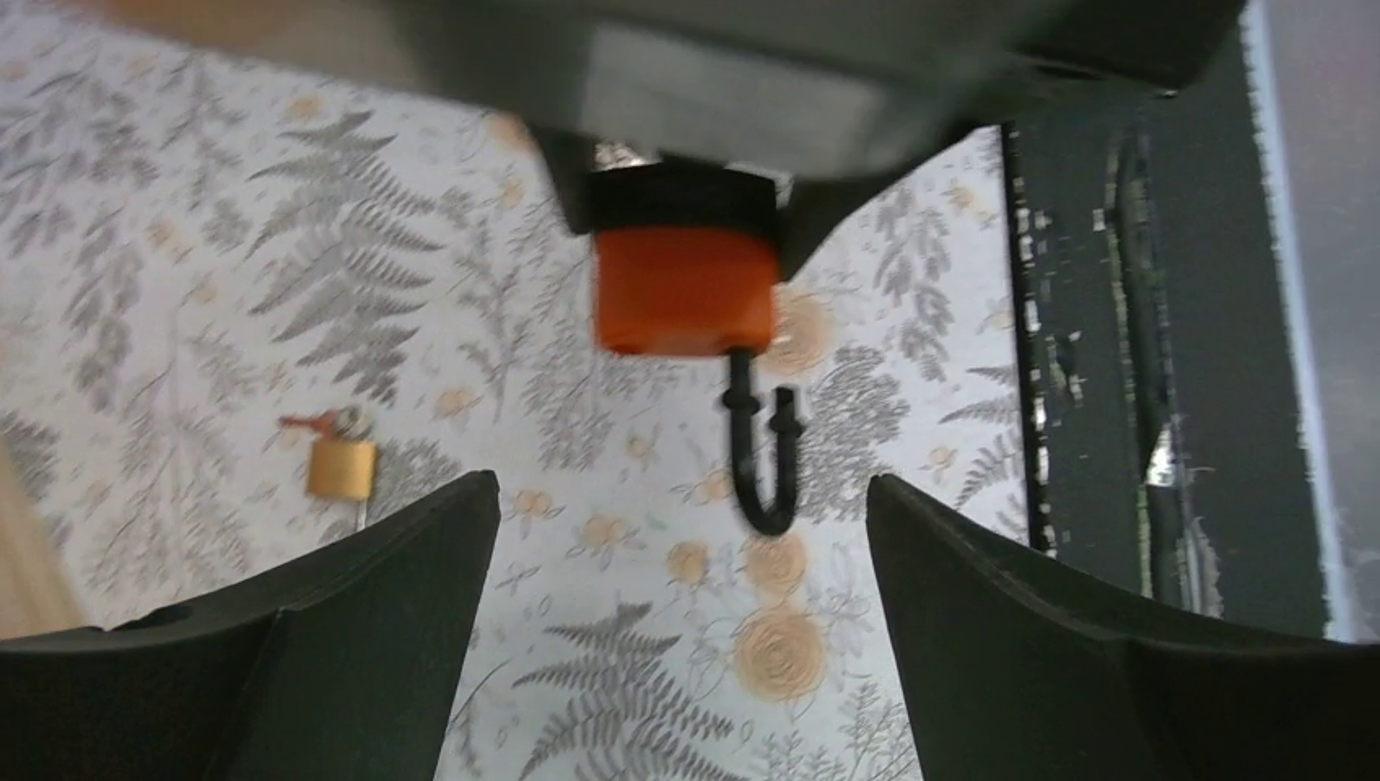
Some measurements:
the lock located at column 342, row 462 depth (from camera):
32 centimeters.
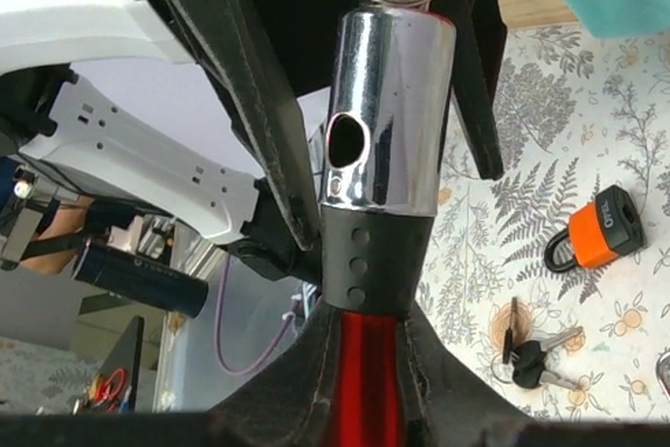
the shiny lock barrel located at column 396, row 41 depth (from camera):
11 centimeters.
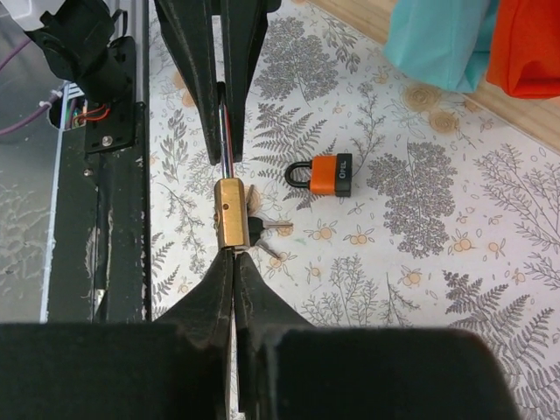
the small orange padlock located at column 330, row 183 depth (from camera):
40 centimeters.
